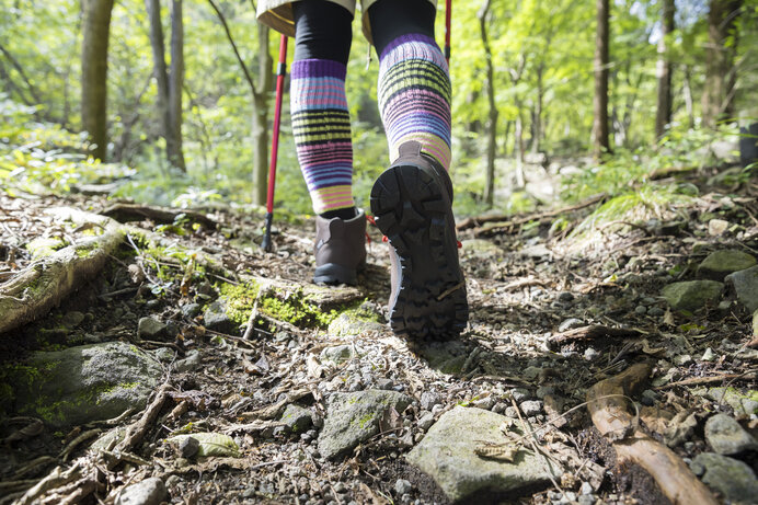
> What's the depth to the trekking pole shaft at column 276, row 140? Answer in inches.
48.8
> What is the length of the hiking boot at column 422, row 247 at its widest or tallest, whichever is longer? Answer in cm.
25.4
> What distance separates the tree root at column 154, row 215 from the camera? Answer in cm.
116.9
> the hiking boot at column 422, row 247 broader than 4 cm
yep
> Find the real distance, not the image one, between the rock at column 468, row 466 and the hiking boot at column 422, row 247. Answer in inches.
10.5
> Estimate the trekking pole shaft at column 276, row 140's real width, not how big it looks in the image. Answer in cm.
1.5
